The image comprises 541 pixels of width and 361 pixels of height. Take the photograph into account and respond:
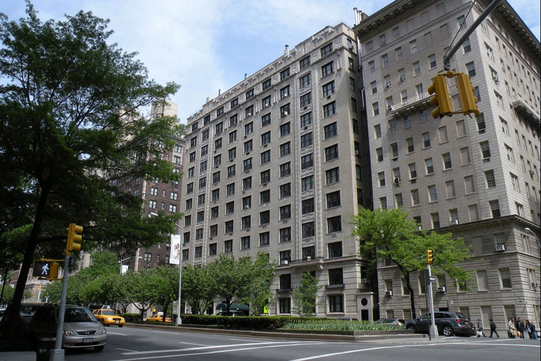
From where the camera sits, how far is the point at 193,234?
72562 mm

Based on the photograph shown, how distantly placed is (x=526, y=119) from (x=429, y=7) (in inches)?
684

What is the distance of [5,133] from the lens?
16969mm

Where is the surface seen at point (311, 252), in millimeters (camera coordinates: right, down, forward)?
(5019, 8892, 52031)

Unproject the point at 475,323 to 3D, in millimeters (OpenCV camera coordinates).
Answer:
(18494, 12935, 38156)

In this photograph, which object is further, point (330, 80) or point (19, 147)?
point (330, 80)

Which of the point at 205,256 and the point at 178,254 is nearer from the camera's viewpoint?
the point at 178,254

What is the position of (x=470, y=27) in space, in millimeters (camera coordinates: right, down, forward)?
(4050, -3093, 8539)

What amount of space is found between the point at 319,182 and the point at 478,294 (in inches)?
860

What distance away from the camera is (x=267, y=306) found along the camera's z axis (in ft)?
169

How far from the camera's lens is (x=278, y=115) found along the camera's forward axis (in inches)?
2480

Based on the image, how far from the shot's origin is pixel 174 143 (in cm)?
2141

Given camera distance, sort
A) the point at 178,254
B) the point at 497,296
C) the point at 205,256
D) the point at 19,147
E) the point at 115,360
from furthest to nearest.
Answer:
the point at 205,256 > the point at 178,254 > the point at 497,296 > the point at 19,147 > the point at 115,360

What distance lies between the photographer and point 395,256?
35.4 m

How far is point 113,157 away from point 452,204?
34.2m

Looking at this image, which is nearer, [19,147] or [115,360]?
[115,360]

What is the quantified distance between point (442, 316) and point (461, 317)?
4.20 ft

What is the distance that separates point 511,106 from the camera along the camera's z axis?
4675 cm

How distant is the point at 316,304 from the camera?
4778 centimetres

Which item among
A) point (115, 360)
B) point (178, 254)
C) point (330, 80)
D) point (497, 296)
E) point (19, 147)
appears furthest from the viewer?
point (330, 80)

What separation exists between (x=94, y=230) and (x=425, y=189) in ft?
115

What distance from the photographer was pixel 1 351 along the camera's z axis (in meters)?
15.4

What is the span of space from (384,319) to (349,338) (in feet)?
53.6
